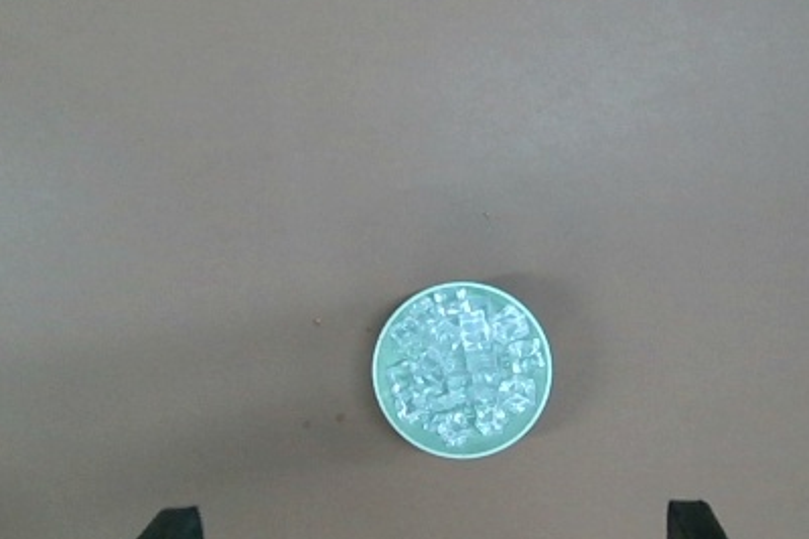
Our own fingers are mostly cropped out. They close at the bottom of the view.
How far away is the green bowl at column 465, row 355 from the hand's fingertips (cm)? Number only. Answer: 44.1
